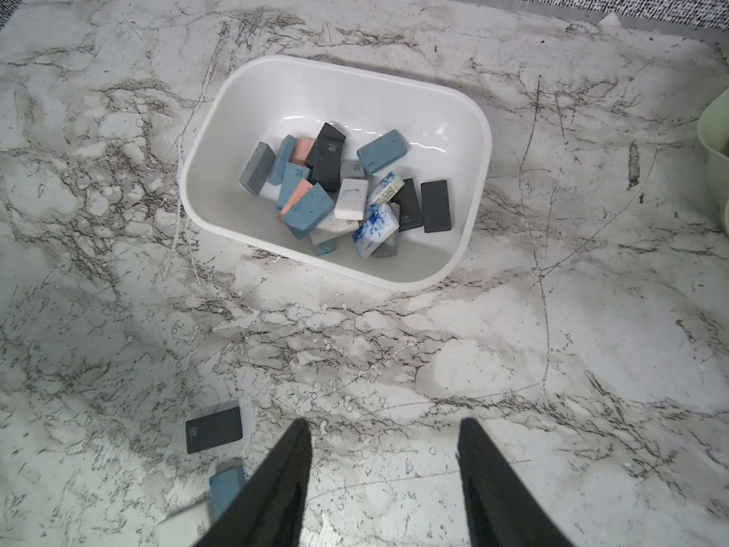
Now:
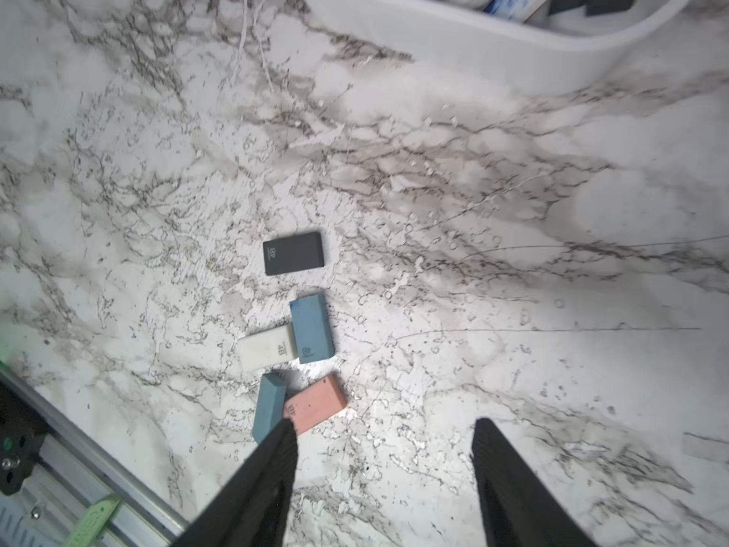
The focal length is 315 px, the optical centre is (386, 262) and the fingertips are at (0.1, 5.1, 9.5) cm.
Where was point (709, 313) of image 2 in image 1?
[534, 447]
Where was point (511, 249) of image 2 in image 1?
[393, 408]
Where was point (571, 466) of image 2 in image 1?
out of view
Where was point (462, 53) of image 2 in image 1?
[339, 270]
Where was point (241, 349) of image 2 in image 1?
[161, 534]
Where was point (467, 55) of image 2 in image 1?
[343, 272]
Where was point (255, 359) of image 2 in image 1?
[174, 543]
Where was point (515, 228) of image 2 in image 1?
[395, 390]
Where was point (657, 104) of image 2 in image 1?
[478, 291]
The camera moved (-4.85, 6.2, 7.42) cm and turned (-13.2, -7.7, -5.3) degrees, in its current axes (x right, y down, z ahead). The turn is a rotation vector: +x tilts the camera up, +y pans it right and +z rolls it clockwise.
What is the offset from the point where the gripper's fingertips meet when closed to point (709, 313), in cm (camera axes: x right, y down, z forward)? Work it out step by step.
Same point in image 1: (534, 447)
Lens distortion: small
Corrected for the turn = (534, 447) rotated by (13.2, 7.7, 5.3) degrees = (556, 382)
Parallax in x = 556 − 709 = -153 px
Pixels from centre = 556 − 386 = 170 px
Depth = (focal length × move right − pixels from centre × move ahead) ÷ parallax = (315 × (-4.85) − 170 × 7.42) ÷ (-153) = (-1527.75 − 1261.4) ÷ (-153) = -2789.15 ÷ (-153) = 18.2 cm
Right of the camera ≈ 18.7 cm
Down from the camera ≈ 2.8 cm
From the fingertips = (right, down, depth) − fingertips = (18.7, 2.8, 18.2) − (0.1, 5.1, 9.5) = (18.6, -2.3, 8.7) cm
Between the fingers? no
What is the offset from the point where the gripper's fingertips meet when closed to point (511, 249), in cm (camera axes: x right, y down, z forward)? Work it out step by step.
Same point in image 1: (393, 408)
Lens distortion: small
Corrected for the turn = (393, 408) rotated by (13.2, 7.7, 5.3) degrees = (424, 330)
Parallax in x = 424 − 511 = -87 px
Pixels from centre = 424 − 386 = 38 px
Depth = (focal length × move right − pixels from centre × move ahead) ÷ parallax = (315 × (-4.85) − 38 × 7.42) ÷ (-87) = (-1527.75 − 281.96) ÷ (-87) = -1809.71 ÷ (-87) = 20.8 cm
Right of the camera = (x − centre x) × depth ÷ focal length = (511 − 386) × 20.8 ÷ 315 = 8.3 cm
Down from the camera = (y − centre y) × depth ÷ focal length = (249 − 262) × 20.8 ÷ 315 = -0.9 cm
From the fingertips = (right, down, depth) − fingertips = (8.3, -0.9, 20.8) − (0.1, 5.1, 9.5) = (8.2, -6.0, 11.3) cm
Between the fingers? no
